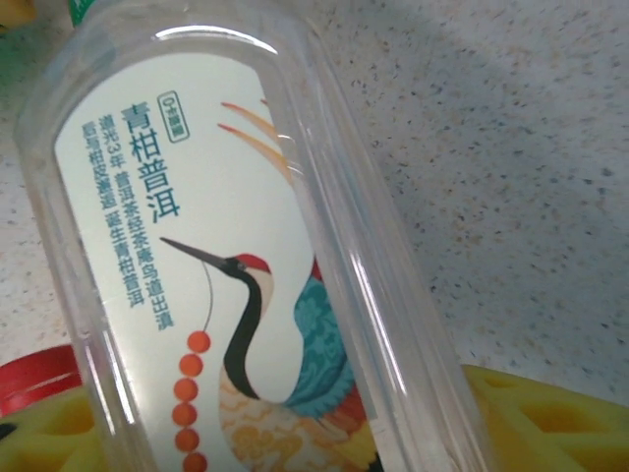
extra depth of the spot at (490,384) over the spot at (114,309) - 25 millimeters
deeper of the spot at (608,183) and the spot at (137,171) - the spot at (608,183)
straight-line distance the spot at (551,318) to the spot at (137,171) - 168 millimeters
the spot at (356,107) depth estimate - 185 millimeters
